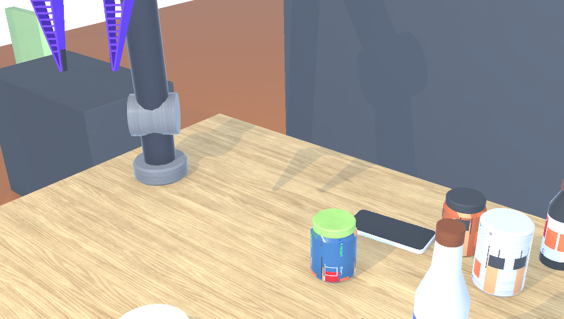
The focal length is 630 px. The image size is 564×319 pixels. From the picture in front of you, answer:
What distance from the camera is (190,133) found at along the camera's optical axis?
1.453 m

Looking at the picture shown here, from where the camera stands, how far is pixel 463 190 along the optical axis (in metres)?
0.992

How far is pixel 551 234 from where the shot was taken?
3.098ft

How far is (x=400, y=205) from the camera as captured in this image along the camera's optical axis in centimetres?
114.1

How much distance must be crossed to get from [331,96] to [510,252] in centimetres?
86.4

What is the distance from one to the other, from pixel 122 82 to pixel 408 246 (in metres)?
1.747

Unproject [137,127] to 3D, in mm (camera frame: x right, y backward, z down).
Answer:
(-273, -1182, -61)

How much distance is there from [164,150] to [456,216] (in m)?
0.570

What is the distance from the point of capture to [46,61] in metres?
2.752

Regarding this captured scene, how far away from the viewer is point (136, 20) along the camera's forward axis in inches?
42.50

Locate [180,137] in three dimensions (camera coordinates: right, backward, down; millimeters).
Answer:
(-233, -1434, -51)

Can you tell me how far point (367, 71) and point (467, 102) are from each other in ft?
0.882

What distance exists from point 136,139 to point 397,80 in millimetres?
1246

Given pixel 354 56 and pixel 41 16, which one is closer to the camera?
pixel 41 16

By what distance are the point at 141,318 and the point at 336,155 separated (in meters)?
0.634

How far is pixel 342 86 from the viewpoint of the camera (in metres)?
1.621

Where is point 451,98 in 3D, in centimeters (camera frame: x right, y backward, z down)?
(38.6, -142.8, -13.9)

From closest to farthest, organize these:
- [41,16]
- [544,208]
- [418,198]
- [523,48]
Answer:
1. [41,16]
2. [418,198]
3. [523,48]
4. [544,208]

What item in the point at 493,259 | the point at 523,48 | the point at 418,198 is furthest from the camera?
the point at 523,48

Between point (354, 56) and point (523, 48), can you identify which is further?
point (354, 56)

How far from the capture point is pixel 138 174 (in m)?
1.229

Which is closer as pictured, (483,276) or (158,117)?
(483,276)

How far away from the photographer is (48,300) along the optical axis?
0.917 m
